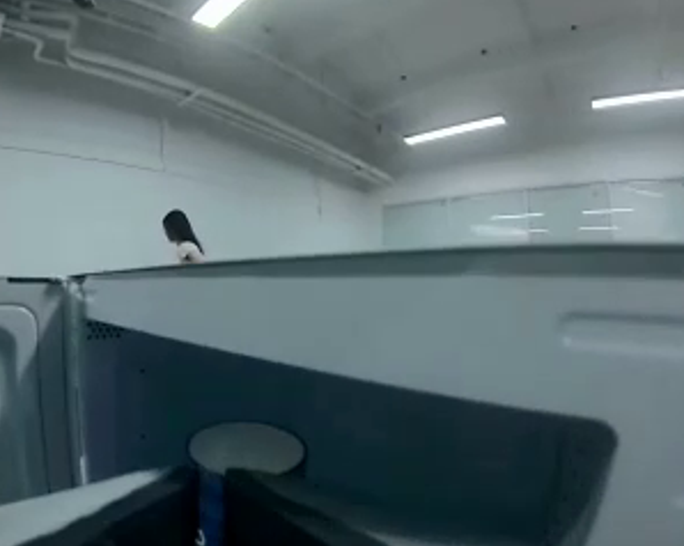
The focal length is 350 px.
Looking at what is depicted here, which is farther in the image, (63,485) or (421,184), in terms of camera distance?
(421,184)

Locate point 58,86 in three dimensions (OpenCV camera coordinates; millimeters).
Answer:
(-2352, -1800, 2206)

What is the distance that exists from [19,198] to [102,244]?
84.6cm

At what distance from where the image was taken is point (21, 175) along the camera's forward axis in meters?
1.978

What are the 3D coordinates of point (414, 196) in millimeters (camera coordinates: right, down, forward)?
(1220, -1259, 6032)

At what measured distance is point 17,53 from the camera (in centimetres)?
186.5

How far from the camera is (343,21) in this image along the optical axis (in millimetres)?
3509

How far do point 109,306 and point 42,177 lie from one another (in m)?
3.123

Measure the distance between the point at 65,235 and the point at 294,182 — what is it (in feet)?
10.267

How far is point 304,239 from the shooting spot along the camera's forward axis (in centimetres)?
490.0

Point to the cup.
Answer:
[244,450]

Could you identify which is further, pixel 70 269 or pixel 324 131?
pixel 324 131

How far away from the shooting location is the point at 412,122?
5787 millimetres

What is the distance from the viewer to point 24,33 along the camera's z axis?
5.113 ft

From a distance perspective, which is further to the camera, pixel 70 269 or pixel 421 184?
pixel 421 184

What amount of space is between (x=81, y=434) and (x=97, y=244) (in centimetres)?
306.0

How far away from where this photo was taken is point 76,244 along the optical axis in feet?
7.826

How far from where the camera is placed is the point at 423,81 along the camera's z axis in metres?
4.770
